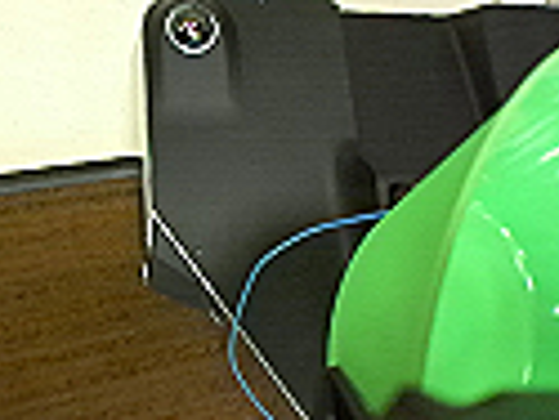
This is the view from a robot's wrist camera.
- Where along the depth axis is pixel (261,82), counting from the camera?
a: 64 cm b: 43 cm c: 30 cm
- b
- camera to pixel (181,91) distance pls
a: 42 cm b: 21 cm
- a
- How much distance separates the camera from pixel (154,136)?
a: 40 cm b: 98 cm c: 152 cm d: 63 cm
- a
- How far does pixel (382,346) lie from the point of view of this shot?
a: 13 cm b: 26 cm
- a
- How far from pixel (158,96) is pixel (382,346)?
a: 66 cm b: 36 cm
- b
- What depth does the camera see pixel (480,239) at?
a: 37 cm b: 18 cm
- b
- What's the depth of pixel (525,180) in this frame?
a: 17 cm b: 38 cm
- a
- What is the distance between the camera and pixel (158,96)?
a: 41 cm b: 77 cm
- a
